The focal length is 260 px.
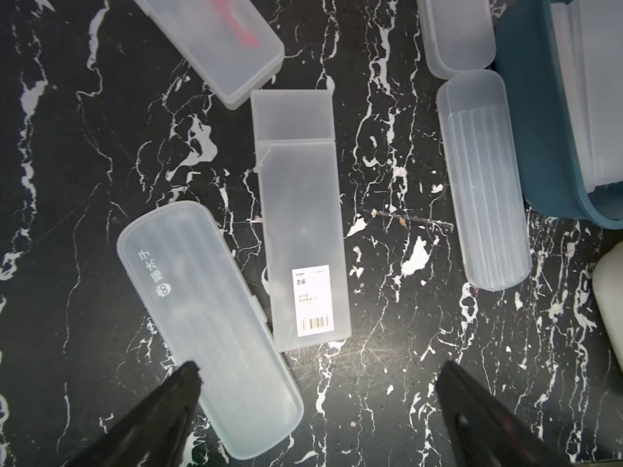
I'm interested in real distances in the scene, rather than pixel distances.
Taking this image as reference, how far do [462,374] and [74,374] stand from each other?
11.16 inches

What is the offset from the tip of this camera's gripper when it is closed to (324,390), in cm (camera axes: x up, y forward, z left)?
(-9.7, 16.5, -0.9)

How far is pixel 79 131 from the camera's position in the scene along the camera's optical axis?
214 millimetres

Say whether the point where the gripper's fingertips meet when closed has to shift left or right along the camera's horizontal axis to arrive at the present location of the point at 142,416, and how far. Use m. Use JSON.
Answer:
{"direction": "left", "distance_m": 0.047}

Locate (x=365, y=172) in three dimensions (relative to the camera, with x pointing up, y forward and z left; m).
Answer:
(0.058, 0.260, -0.055)

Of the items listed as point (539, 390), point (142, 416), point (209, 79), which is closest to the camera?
point (142, 416)

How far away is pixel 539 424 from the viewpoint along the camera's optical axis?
0.31 meters

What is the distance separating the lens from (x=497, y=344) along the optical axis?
296mm

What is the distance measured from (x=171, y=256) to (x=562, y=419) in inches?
19.09

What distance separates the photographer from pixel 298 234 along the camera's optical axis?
0.23 metres

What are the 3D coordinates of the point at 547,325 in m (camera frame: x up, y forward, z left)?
(-0.105, 0.310, -0.289)

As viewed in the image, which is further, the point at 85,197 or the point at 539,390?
the point at 539,390

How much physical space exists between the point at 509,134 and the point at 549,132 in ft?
0.13

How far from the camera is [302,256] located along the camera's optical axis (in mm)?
229

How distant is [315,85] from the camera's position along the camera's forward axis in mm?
248

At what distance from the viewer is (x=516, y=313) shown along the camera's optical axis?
0.30m

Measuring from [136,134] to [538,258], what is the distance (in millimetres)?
440

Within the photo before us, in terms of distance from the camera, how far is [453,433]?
0.09 meters

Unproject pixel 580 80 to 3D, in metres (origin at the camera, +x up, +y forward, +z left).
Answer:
(0.156, 0.270, -0.294)

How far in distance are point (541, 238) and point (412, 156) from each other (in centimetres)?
19.4

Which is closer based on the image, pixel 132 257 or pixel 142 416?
pixel 142 416

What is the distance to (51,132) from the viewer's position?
211 mm

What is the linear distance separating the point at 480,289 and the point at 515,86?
0.673ft

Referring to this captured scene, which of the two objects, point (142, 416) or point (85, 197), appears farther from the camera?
point (85, 197)

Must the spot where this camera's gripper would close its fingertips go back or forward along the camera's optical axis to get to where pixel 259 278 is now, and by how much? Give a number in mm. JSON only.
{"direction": "forward", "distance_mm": 152}

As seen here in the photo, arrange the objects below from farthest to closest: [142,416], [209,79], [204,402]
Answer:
[209,79] > [204,402] > [142,416]

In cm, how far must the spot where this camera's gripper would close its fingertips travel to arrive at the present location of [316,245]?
14.0
